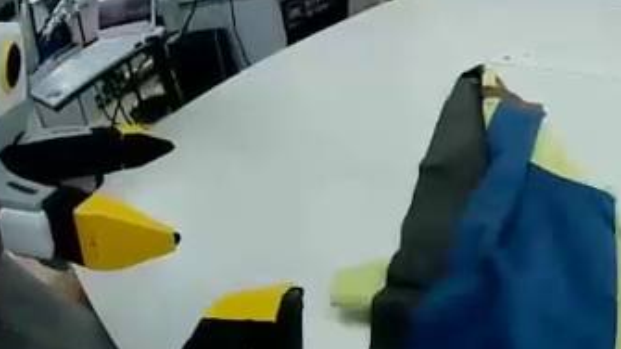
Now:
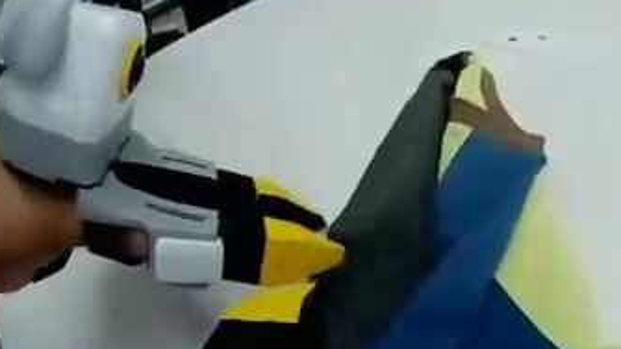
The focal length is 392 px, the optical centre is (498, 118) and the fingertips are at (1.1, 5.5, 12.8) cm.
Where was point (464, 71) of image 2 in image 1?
[484, 74]
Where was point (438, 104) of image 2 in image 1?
[472, 94]
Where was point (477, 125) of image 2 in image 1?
[502, 96]
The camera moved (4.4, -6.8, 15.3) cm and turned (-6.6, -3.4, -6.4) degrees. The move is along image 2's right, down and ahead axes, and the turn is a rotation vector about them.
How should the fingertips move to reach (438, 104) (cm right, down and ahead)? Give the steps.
Same point in image 1: (472, 94)
Lens distortion: small
With the camera's turn undone = (472, 94) rotated by (6.6, 3.4, 6.4) degrees = (500, 47)
Parallax in x = 500 - 438 = 62 px
Pixels from centre = 500 - 498 = 2 px
Depth = (focal length * move right - pixels from centre * move ahead) / parallax = (392 * 4.4 - 2 * 15.3) / 62 = (1724.8 - 30.6) / 62 = 1694.2 / 62 = 27.3 cm
Right of the camera = (x - centre x) * depth / focal length = (438 - 498) * 27.3 / 392 = -4.2 cm
Down from the camera = (y - centre y) * depth / focal length = (104 - 118) * 27.3 / 392 = -1.0 cm
Offset = (right, down, depth) - fingertips = (-4.2, -1.0, 27.3) - (1.1, 5.5, 12.8) = (-5.3, -6.5, 14.5) cm
Between the fingers? no
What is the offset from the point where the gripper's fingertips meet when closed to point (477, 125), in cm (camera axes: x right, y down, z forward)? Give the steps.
Same point in image 1: (502, 96)
Lens distortion: small
With the camera's turn undone = (502, 96) rotated by (6.6, 3.4, 6.4) degrees = (531, 52)
Parallax in y = 52 - 125 = -73 px
Pixels from centre = 52 - 118 = -66 px
Depth = (focal length * move down - pixels from centre * move ahead) / parallax = (392 * (-6.8) - (-66) * 15.3) / (-73) = (-2665.6 - (-1009.8)) / (-73) = -1655.8 / (-73) = 22.7 cm
Right of the camera = (x - centre x) * depth / focal length = (477 - 498) * 22.7 / 392 = -1.2 cm
Down from the camera = (y - centre y) * depth / focal length = (125 - 118) * 22.7 / 392 = 0.4 cm
Offset = (right, down, depth) - fingertips = (-1.2, 0.4, 22.7) - (1.1, 5.5, 12.8) = (-2.3, -5.1, 9.9) cm
Between the fingers? no
